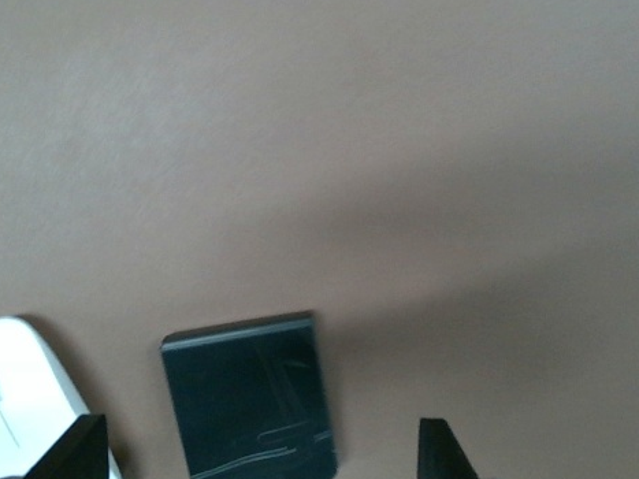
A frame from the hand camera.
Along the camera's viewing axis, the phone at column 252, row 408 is 24.7 cm out.
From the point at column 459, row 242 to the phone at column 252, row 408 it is 12.5 cm.
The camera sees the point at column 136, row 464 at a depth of 26.3 cm.
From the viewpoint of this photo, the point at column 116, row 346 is 25.5 cm away.
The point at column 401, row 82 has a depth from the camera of 24.3 cm.
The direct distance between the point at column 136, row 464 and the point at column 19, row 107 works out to 18.2 cm.
